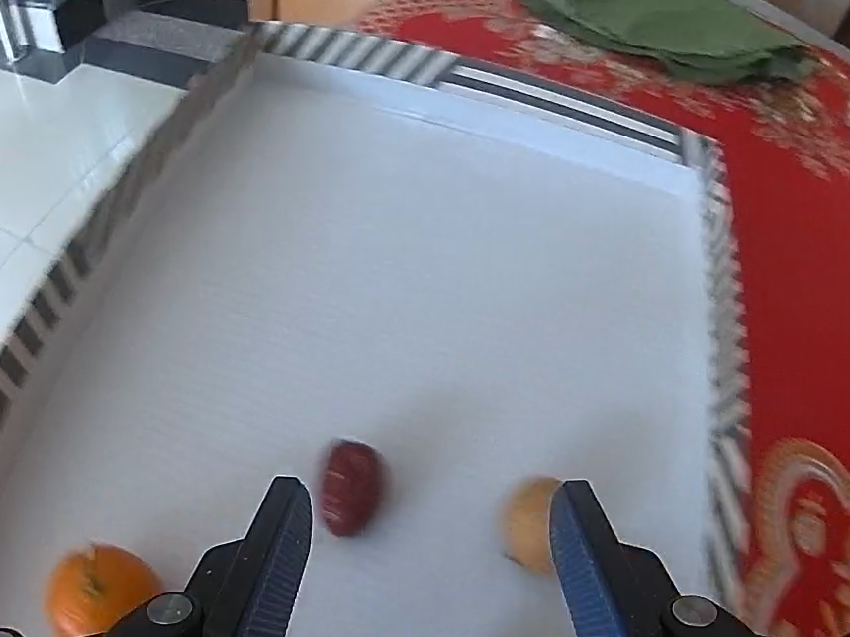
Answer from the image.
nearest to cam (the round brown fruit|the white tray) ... the round brown fruit
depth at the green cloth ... 354 mm
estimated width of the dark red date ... 20 mm
